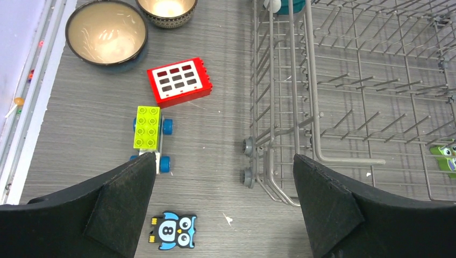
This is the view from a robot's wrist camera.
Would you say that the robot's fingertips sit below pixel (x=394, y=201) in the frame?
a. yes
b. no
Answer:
b.
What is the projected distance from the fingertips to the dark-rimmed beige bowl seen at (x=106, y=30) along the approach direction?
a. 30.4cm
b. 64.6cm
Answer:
a.
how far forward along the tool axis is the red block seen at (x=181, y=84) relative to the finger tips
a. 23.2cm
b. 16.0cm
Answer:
a.
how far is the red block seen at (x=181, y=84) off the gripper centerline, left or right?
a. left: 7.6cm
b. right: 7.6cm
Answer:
a.
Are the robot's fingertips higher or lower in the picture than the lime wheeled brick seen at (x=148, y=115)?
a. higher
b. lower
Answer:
b.
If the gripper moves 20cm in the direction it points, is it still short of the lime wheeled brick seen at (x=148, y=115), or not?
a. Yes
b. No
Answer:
b.
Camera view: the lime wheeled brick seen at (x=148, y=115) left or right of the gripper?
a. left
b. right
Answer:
a.
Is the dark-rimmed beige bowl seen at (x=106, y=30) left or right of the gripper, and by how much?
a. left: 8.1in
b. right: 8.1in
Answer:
a.
